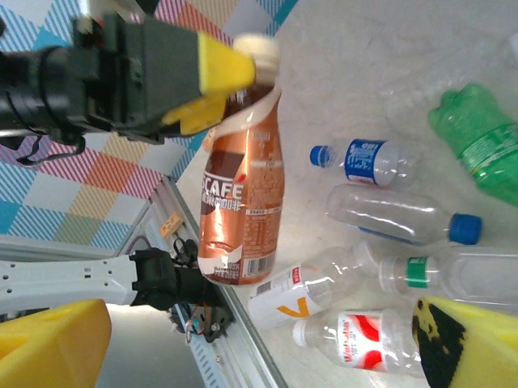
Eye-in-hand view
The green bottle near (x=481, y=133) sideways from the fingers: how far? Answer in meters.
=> 0.213 m to the right.
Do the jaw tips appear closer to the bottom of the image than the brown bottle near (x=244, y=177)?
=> Yes.
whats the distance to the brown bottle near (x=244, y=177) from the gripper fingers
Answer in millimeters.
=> 117 mm.
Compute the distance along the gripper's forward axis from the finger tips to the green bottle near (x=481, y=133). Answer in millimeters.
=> 229 mm.
